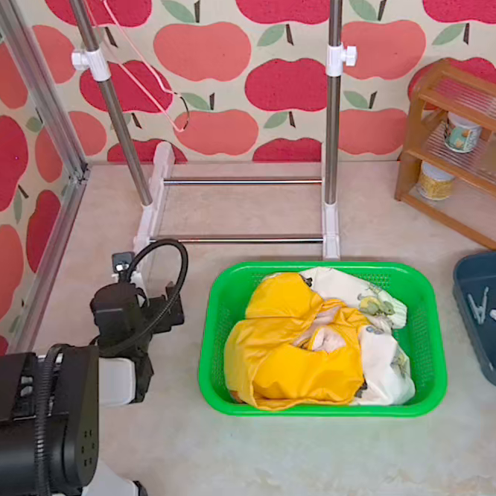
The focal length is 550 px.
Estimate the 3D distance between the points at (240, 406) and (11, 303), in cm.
51.7
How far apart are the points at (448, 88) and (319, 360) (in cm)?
52.1
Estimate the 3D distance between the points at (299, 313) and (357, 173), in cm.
42.1
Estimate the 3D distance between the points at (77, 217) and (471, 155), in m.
0.81
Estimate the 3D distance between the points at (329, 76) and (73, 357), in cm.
55.2
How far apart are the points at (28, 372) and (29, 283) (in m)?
0.62
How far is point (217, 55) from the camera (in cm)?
107.0
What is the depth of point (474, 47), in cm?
105.5
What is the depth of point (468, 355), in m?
0.95
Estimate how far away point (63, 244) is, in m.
1.11
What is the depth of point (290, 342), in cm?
83.9
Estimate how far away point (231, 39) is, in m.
1.04
